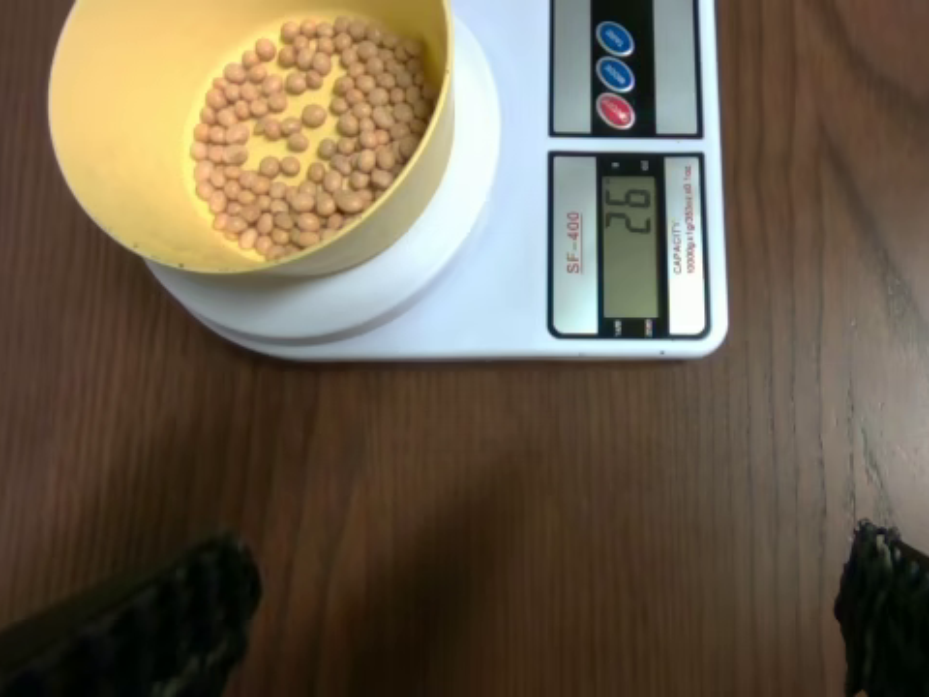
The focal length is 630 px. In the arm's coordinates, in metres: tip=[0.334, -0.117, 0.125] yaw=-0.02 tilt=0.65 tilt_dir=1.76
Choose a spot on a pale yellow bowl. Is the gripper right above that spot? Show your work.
Pale yellow bowl: pixel (146, 49)
Going straight down, the gripper lands at: (605, 510)
Error right in the picture ≈ -0.142 m
Error up in the picture ≈ 0.144 m
Picture right, in the arm's axes = (cos(yaw), sin(yaw)) = (cos(-0.02), sin(-0.02)) = (1.000, -0.020)
Picture up, in the arm's axes = (-sin(yaw), cos(yaw)) = (0.020, 1.000)
Move = error right × picture right + error up × picture up = -0.142 × (1.000, -0.020) + 0.144 × (0.020, 1.000) = (-0.139, 0.147) m
Goal = tip + move = (0.334, -0.117) + (-0.139, 0.147) = (0.195, 0.030) m
Distance to move = √((-0.139)² + 0.147²) = 0.202 m
Lined up (within 0.02 m)? 0.202 ≥ 0.02, so no
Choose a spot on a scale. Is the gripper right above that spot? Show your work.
Scale: pixel (554, 262)
Going straight down, the gripper lands at: (605, 510)
Error right in the picture ≈ -0.016 m
Error up in the picture ≈ 0.085 m
Picture right, in the arm's axes = (cos(yaw), sin(yaw)) = (cos(-0.02), sin(-0.02)) = (1.000, -0.020)
Picture up, in the arm's axes = (-sin(yaw), cos(yaw)) = (0.020, 1.000)
Move = error right × picture right + error up × picture up = -0.016 × (1.000, -0.020) + 0.085 × (0.020, 1.000) = (-0.014, 0.085) m
Goal = tip + move = (0.334, -0.117) + (-0.014, 0.085) = (0.320, -0.032) m
Distance to move = √((-0.014)² + 0.085²) = 0.086 m
Lined up (within 0.02 m)? 0.086 ≥ 0.02, so no
